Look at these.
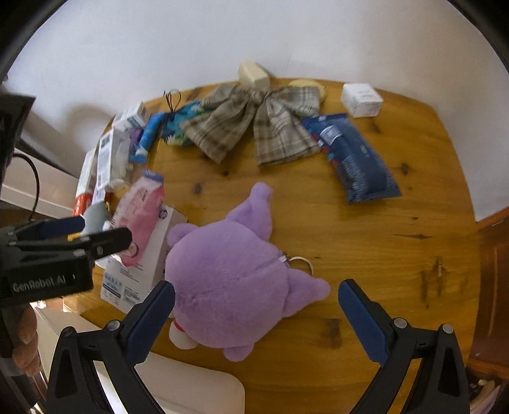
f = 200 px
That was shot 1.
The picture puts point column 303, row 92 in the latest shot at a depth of 217 millimeters.
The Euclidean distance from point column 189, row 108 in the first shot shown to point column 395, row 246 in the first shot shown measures 321 millimeters.
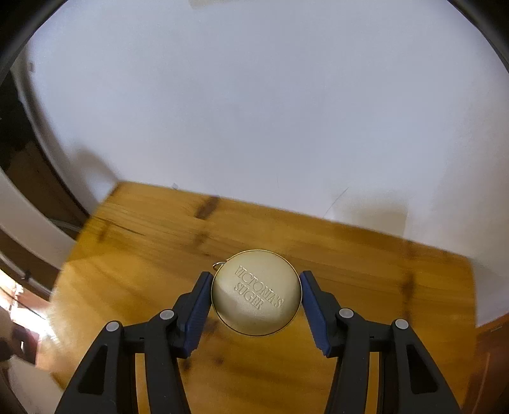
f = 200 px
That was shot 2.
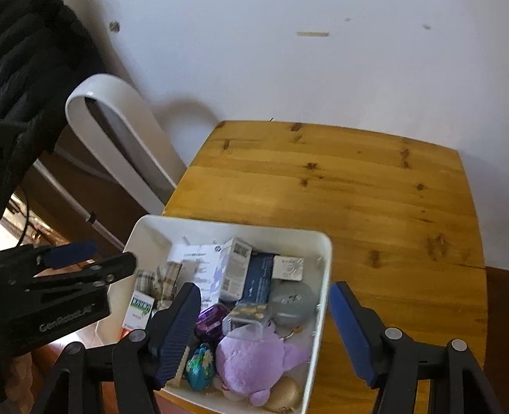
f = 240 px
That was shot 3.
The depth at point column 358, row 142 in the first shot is 177 millimeters.
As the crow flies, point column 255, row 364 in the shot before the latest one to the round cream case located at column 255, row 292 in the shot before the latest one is 93 millimeters.
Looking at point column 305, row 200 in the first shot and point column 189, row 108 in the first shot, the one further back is point column 189, row 108 in the first shot.
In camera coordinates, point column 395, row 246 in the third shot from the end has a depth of 175 millimeters.
